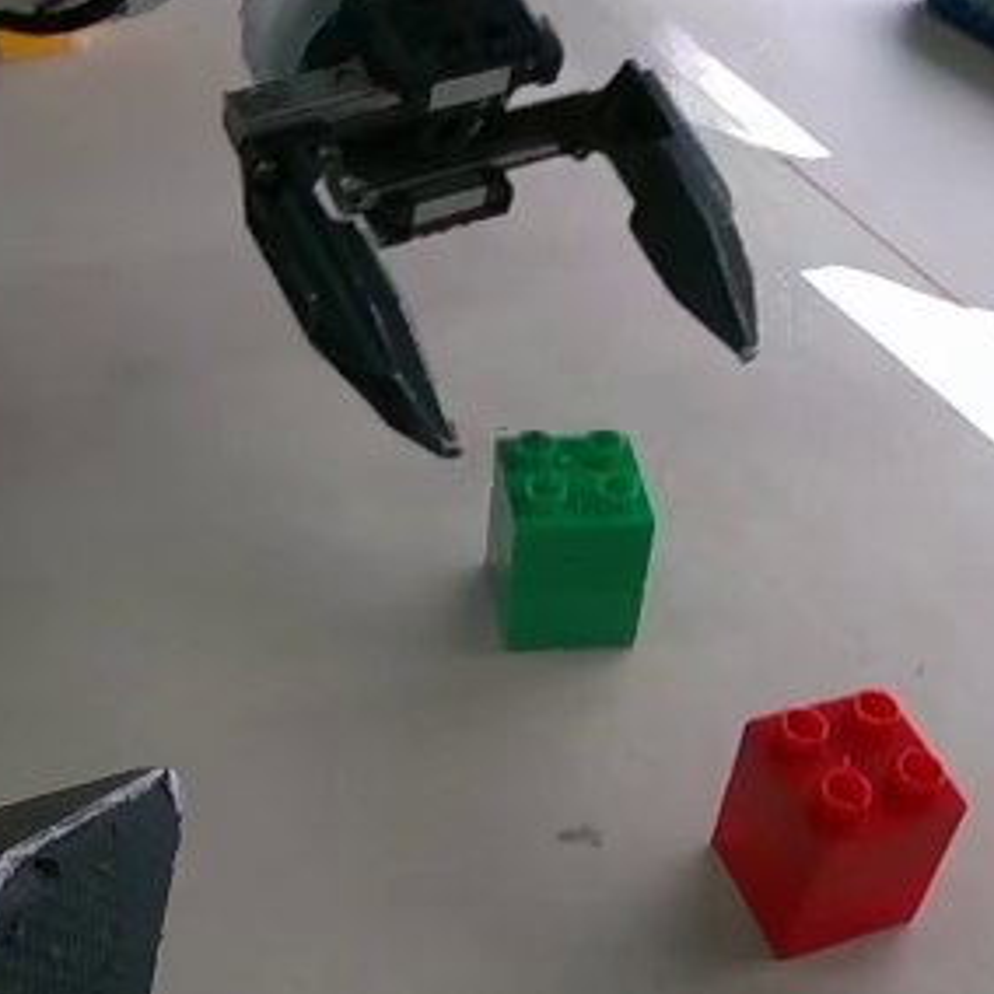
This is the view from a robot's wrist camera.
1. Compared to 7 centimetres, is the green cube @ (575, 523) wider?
no
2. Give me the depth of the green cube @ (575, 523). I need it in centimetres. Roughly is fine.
27 centimetres
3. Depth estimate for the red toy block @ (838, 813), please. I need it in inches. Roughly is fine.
9 inches
